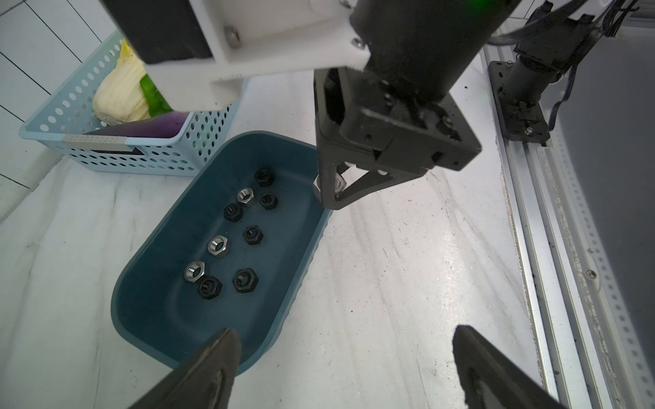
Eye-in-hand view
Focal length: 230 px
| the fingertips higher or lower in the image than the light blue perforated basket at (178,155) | Lower. |
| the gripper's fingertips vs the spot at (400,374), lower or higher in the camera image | Higher. |
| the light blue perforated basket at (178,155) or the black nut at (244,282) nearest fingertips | The black nut. |
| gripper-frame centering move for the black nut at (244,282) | Left 107 mm; down 110 mm. |
